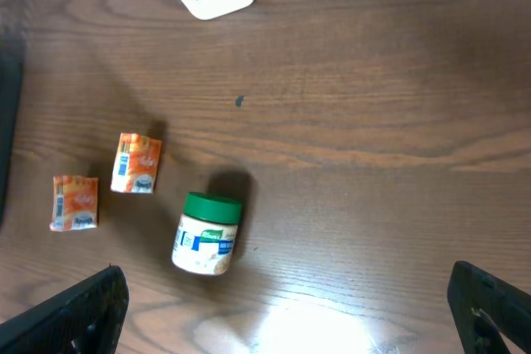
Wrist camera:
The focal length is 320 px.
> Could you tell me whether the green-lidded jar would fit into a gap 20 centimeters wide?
Yes
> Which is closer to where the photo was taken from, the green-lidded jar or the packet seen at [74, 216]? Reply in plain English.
Depth-wise, of the green-lidded jar and the packet seen at [74, 216], the nearer is the green-lidded jar.
